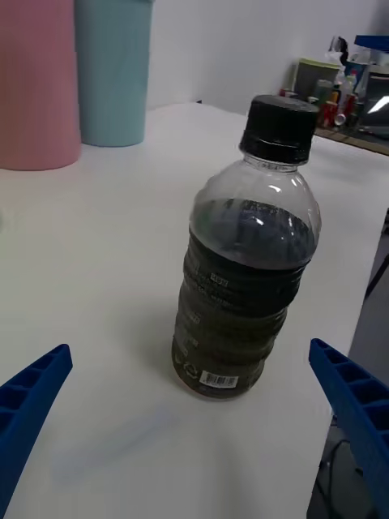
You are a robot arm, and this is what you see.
Input: Determine the physical width of the PET bottle at 243,268.
Output: 2.5 in.
Input: So how far away from us is the cluttered shelf at 340,90 in this picture?
Output: 63.4 in.
